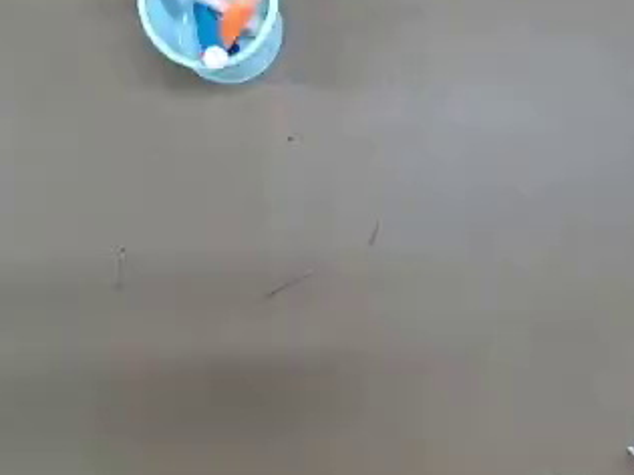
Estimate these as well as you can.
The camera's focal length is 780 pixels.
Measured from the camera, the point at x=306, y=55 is sixty centimetres away.
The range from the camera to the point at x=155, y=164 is sixty-one centimetres.
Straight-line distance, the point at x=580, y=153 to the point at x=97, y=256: thirty-eight centimetres.
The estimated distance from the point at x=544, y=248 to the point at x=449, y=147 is eleven centimetres.
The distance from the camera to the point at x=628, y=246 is fifty-nine centimetres.
